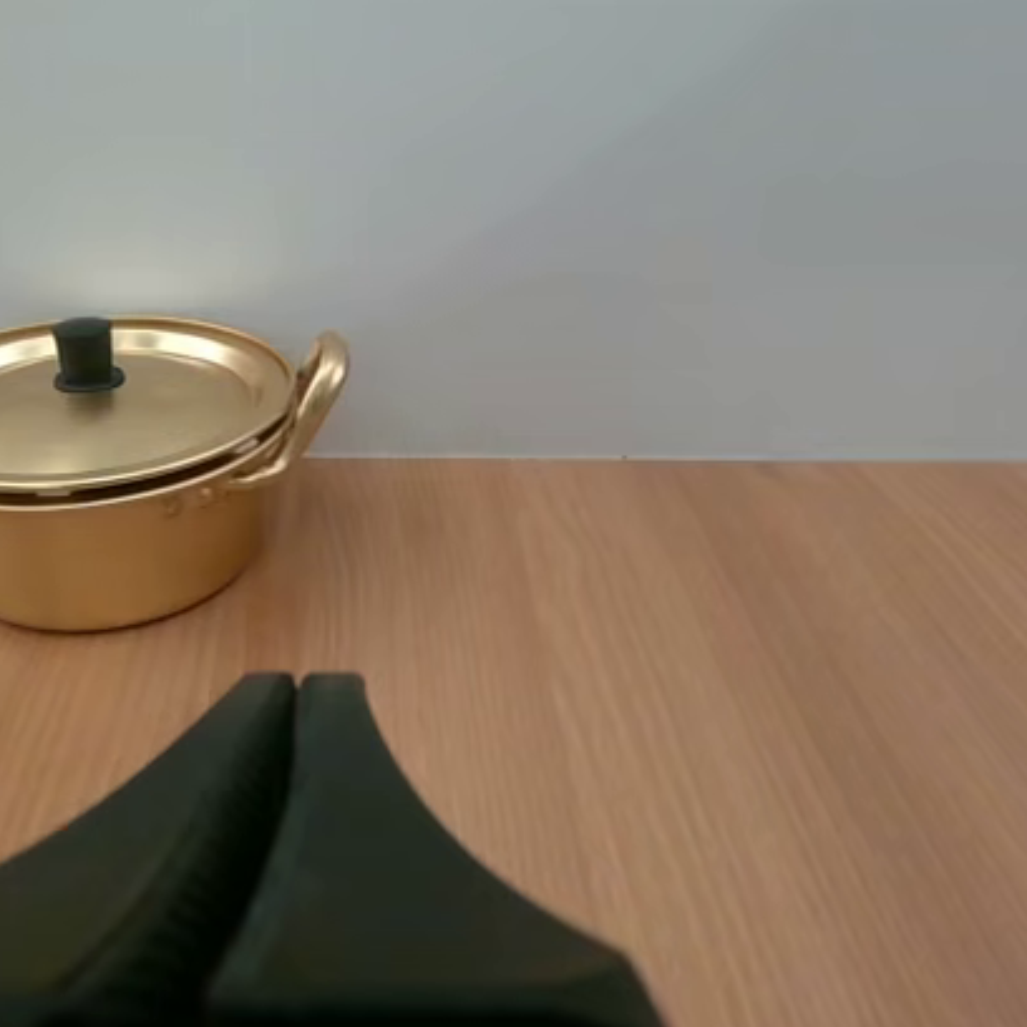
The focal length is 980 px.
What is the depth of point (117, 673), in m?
0.355
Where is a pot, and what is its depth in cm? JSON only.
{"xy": [91, 466], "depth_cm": 33.4}
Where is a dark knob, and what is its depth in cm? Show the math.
Position in the image: (91, 368)
Edge pixels: (87, 317), (91, 390)
Size in the image = √((91 − 87)² + (390 − 317)²) = 73 px
Real size ≈ 2.9 cm
Distance = focal length × real size / size in the image = 980 × 2.9 / 73 = 38.9 cm
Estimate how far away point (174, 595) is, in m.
0.377
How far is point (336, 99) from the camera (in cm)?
42.7
